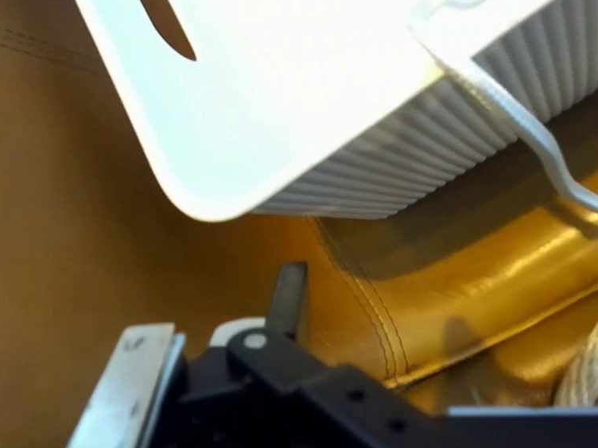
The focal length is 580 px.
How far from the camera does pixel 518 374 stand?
0.952 feet

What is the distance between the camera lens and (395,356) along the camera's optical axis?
11.19 inches

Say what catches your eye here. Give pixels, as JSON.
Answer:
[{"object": "thin cord", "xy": [547, 148]}]

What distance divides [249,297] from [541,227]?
0.151 metres

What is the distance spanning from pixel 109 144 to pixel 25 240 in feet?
0.242

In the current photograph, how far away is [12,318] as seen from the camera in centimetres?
18.3

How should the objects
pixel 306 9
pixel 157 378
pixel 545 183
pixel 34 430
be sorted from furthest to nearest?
1. pixel 306 9
2. pixel 545 183
3. pixel 34 430
4. pixel 157 378

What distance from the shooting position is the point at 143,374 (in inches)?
4.28

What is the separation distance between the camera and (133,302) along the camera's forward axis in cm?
21.6

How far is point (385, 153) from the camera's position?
201mm

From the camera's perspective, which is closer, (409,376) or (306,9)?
(409,376)

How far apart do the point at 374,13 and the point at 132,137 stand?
0.158m

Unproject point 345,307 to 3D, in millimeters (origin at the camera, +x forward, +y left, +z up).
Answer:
(285, -23, -41)

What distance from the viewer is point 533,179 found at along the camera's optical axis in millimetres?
292

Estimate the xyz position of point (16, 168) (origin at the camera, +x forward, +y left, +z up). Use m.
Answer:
(0.225, 0.102, 0.020)

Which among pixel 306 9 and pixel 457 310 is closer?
pixel 457 310

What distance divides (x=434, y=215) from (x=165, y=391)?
0.754ft

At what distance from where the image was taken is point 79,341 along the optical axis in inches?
7.58
